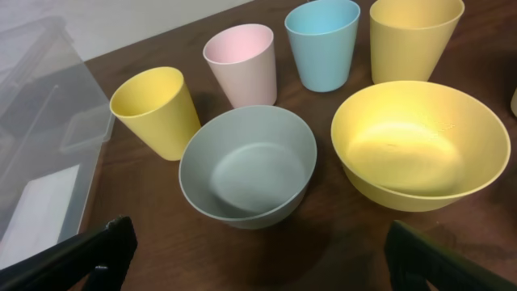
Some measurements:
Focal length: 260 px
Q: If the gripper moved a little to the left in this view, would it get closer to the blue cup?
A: No
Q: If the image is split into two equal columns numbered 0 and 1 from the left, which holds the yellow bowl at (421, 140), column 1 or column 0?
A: Column 1
